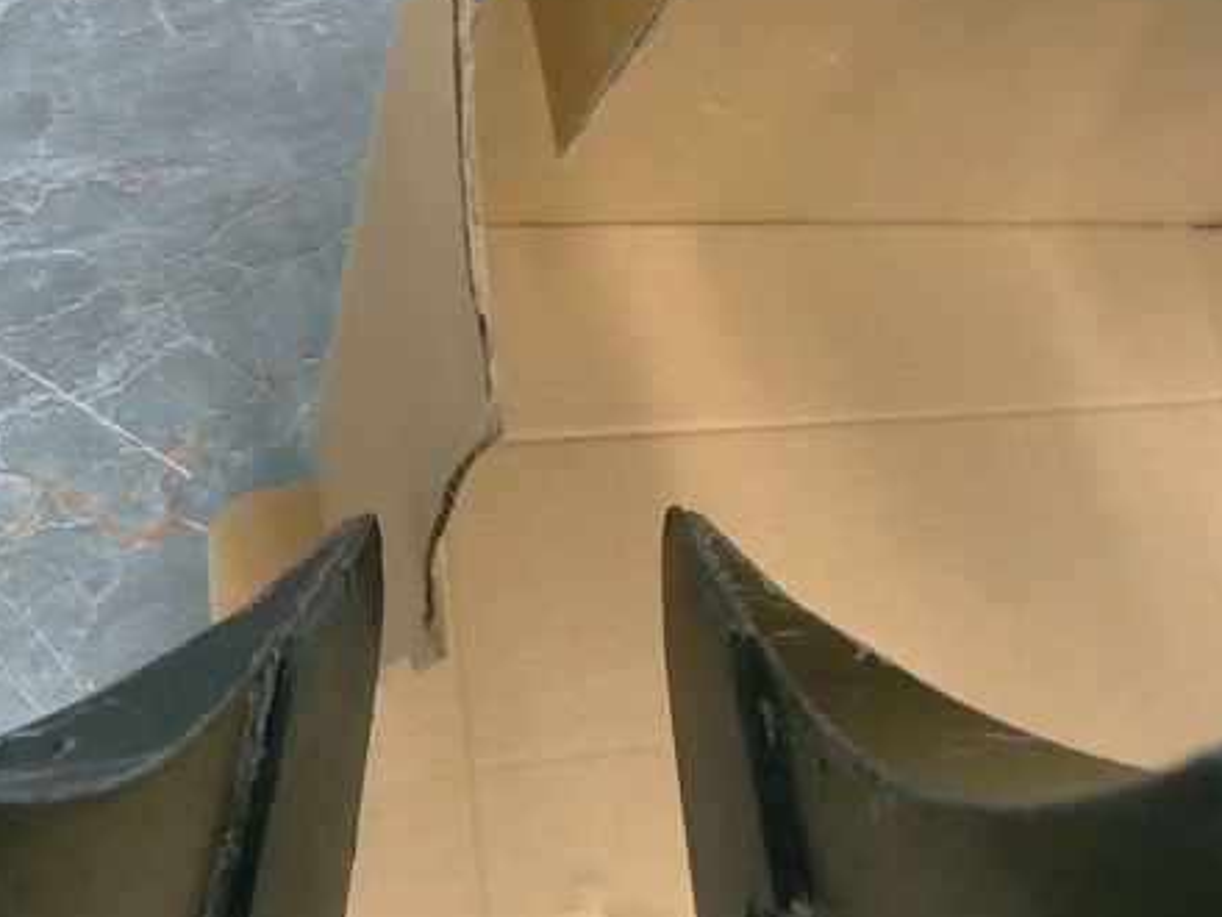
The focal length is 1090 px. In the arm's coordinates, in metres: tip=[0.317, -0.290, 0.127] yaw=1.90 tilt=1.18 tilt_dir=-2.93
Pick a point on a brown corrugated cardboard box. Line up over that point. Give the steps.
Brown corrugated cardboard box: pixel (912, 126)
Spot straight below the gripper: (398, 625)
Offset right in the picture ~ 0.114 m
Offset up in the picture ~ 0.115 m
Picture right, in the arm's axes = (cos(yaw), sin(yaw)) = (cos(1.90), sin(1.90)) = (-0.323, 0.946)
Picture up, in the arm's axes = (-sin(yaw), cos(yaw)) = (-0.946, -0.323)
Move = offset right * picture right + offset up * picture up = 0.114 * (-0.323, 0.946) + 0.115 * (-0.946, -0.323) = (-0.146, 0.071) m
New position = tip + move = (0.317, -0.290) + (-0.146, 0.071) = (0.171, -0.219) m
Length of the move = sqrt((-0.146)**2 + 0.071**2) = 0.162 m
Lined up before moving (within 0.02 m)? 0.162 >= 0.02, so no
